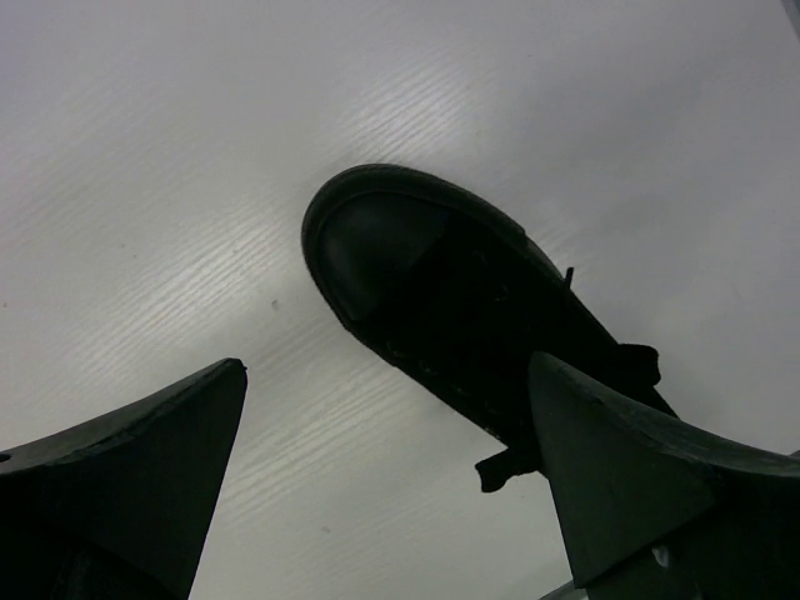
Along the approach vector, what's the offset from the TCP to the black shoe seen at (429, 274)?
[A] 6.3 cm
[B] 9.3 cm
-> A
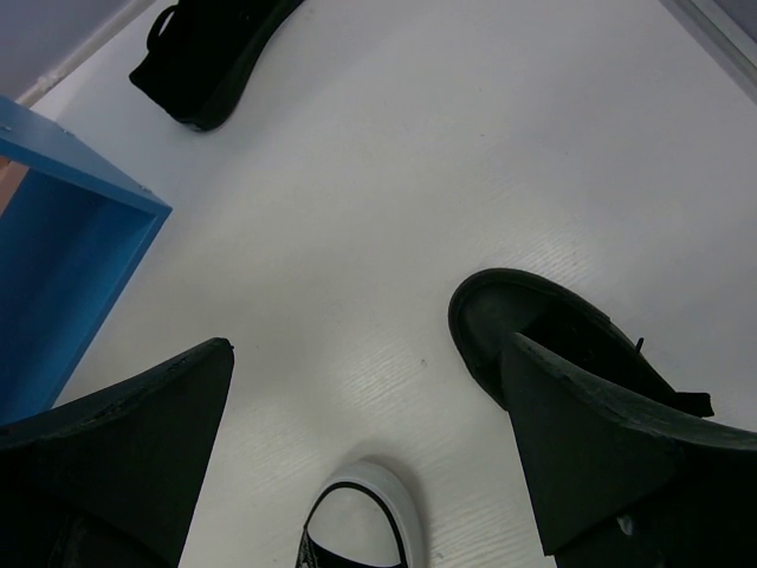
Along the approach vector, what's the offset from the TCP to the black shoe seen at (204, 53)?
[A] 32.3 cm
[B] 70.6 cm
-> A
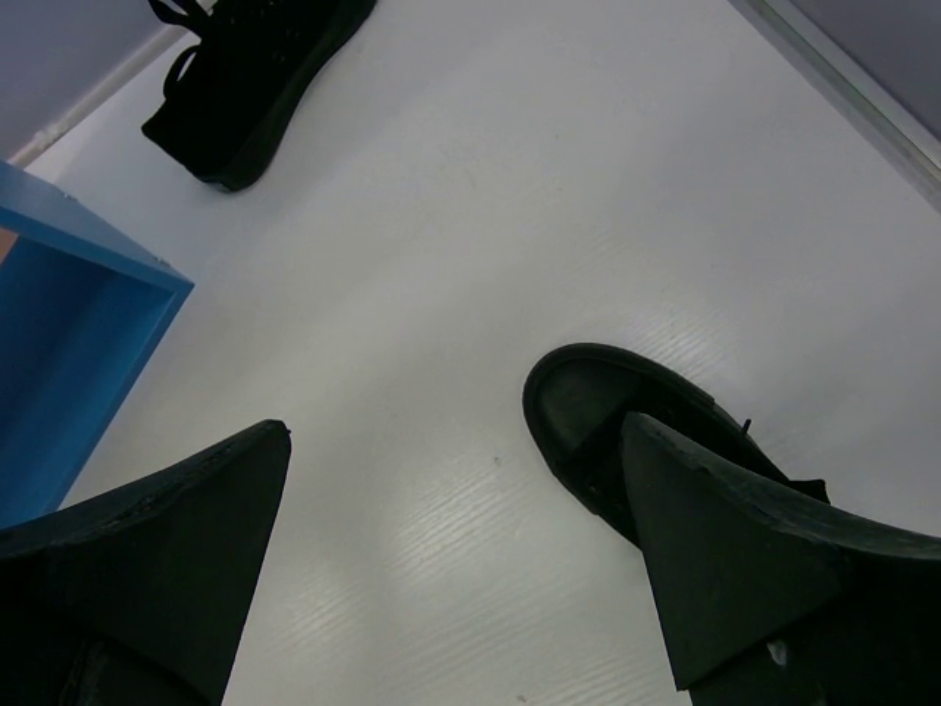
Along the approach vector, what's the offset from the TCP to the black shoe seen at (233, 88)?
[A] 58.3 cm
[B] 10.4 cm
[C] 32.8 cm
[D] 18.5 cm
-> C
